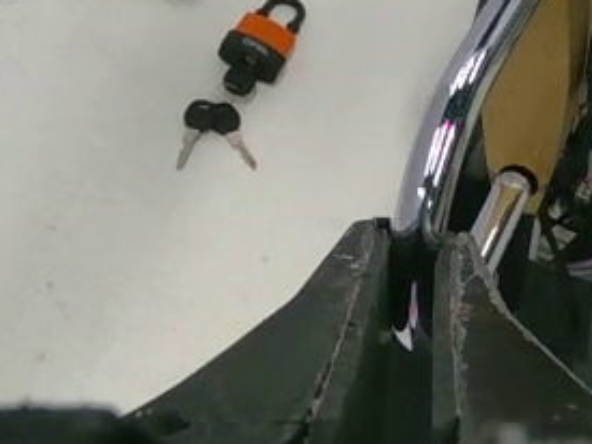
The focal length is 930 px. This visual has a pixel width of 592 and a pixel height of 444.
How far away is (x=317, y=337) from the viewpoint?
0.098 metres

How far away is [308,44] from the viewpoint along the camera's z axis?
0.716 metres

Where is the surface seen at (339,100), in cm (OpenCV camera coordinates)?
(3.4, -9.2, 69.7)

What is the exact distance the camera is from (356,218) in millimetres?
653

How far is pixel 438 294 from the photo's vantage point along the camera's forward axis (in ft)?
0.373

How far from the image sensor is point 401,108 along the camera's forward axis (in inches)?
27.81

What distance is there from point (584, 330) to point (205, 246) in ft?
0.882

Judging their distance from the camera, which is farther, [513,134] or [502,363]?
[513,134]

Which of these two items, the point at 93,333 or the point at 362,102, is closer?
the point at 93,333

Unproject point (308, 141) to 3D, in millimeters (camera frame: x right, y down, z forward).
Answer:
(11, -59, 674)

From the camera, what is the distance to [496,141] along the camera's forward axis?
185mm

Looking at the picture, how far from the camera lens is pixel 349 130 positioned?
68.7cm

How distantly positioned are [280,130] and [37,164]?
0.534 feet

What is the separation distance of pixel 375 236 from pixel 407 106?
58.5 centimetres

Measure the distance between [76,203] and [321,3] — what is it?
25.6 centimetres

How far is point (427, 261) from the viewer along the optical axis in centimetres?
13.8

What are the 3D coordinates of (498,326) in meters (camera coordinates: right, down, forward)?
(0.022, 0.011, 0.100)

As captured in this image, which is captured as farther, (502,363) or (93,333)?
(93,333)

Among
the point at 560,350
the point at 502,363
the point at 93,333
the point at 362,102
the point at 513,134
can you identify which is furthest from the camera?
the point at 362,102

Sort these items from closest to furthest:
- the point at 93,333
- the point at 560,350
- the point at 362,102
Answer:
the point at 93,333, the point at 560,350, the point at 362,102

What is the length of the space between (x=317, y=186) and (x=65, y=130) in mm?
170

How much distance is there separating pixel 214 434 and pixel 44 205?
55.8cm

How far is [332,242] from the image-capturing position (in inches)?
25.24
